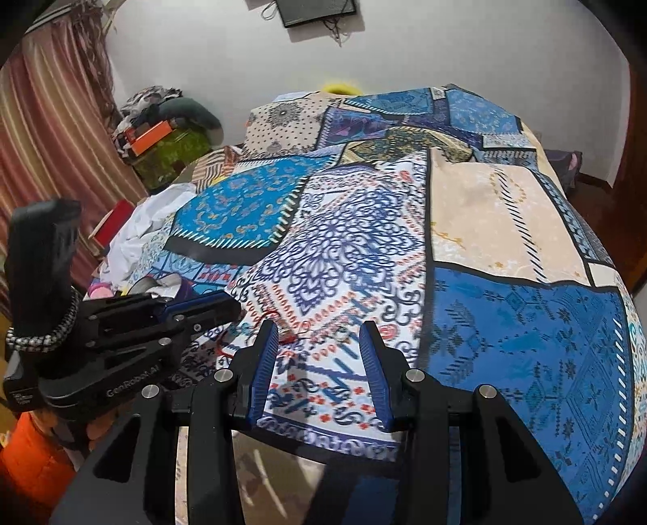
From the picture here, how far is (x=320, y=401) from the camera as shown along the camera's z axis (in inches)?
4.49

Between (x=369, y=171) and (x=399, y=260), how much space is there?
0.580ft

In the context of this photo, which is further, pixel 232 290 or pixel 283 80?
pixel 283 80

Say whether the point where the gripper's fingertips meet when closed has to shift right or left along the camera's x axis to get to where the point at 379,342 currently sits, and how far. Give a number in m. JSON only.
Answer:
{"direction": "right", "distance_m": 0.027}

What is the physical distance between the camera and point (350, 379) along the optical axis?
4.82 inches

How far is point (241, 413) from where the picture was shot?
0.060 meters

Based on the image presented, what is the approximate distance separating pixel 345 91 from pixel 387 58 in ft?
1.077

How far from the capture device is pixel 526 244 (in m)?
0.164

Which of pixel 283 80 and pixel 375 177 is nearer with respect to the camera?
pixel 375 177

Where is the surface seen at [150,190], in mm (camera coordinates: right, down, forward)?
(-1242, -580, 1521)

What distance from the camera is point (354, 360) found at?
0.132 metres

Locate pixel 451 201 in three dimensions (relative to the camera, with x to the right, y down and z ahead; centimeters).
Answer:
(13.3, -6.5, 21.3)

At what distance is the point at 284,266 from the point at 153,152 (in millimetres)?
1619

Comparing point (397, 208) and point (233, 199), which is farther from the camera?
point (233, 199)

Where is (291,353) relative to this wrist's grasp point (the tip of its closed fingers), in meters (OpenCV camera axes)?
(-0.016, 0.016, 0.016)

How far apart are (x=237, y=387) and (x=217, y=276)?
21.9 cm

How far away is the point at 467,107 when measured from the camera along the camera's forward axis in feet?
1.545

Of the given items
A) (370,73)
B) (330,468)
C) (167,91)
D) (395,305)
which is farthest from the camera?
(167,91)

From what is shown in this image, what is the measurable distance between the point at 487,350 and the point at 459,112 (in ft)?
2.102

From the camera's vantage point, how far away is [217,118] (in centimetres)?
146.3

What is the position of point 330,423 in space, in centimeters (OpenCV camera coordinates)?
(0.7, 7.4, 10.1)

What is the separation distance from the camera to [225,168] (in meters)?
0.975

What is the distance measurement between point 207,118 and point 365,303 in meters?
1.789

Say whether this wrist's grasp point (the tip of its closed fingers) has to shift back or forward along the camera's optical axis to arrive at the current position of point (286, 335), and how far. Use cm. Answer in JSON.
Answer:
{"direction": "forward", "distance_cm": 2.6}

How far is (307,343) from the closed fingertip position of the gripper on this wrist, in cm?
2.2

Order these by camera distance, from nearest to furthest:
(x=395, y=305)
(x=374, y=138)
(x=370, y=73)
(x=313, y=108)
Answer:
(x=395, y=305), (x=374, y=138), (x=313, y=108), (x=370, y=73)

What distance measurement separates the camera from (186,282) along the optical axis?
23.4 centimetres
